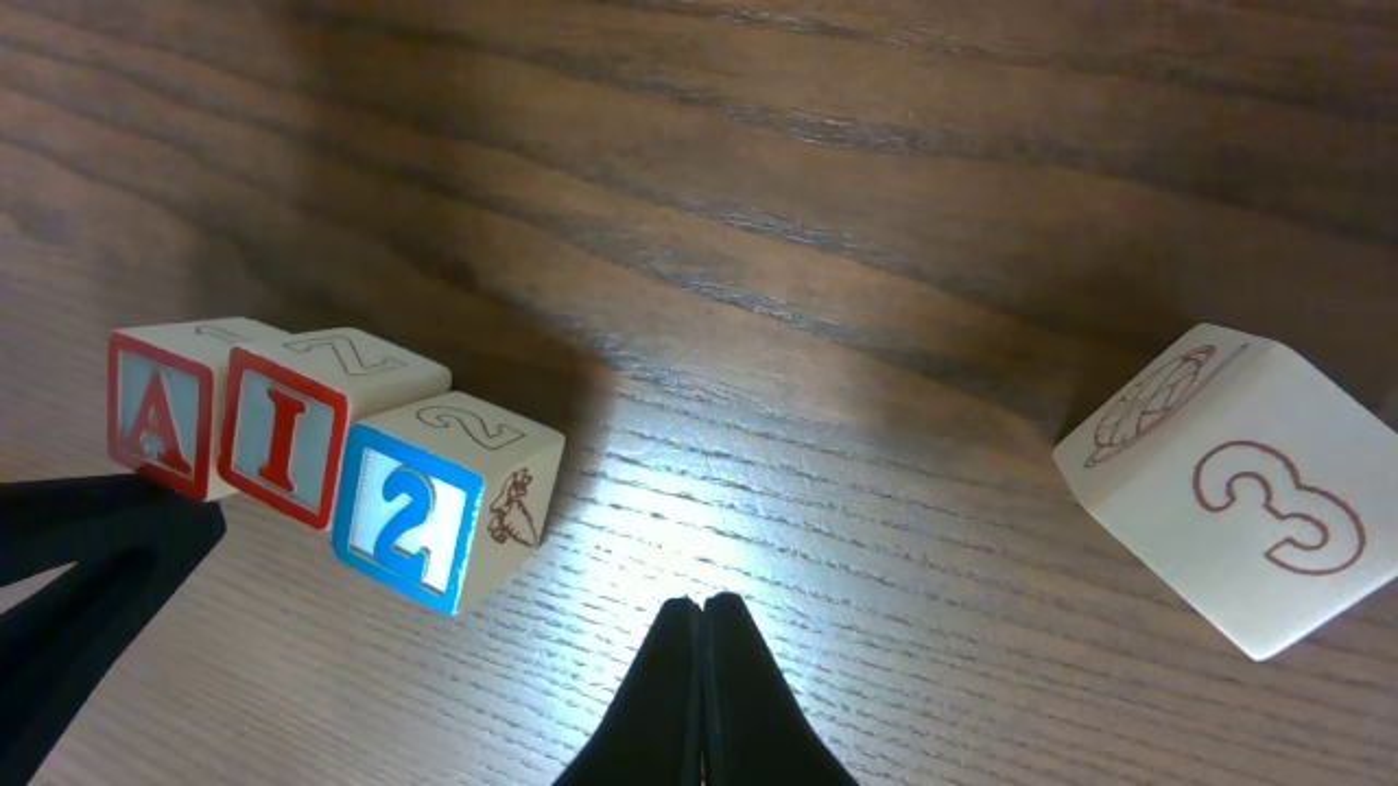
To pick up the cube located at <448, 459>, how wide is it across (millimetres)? The cube located at <448, 459>: about 41 millimetres.
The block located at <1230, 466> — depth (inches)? 3 inches from the camera.
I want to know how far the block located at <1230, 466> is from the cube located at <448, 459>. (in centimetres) Close to 11 centimetres.
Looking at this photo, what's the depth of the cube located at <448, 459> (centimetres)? Maybe 12 centimetres.
